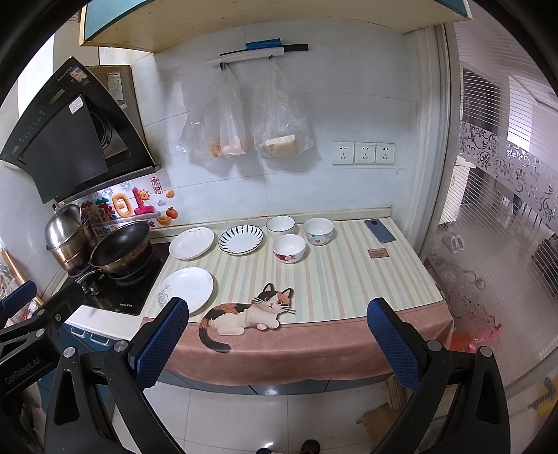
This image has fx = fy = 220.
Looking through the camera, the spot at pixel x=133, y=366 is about 6.0 cm away.
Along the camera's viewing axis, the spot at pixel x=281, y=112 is 60.4 cm out.
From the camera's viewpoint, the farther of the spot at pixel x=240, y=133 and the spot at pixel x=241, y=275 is the spot at pixel x=241, y=275.
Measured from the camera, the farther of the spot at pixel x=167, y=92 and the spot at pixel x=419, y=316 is the spot at pixel x=167, y=92.
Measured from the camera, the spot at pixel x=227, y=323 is 57.4 cm away.
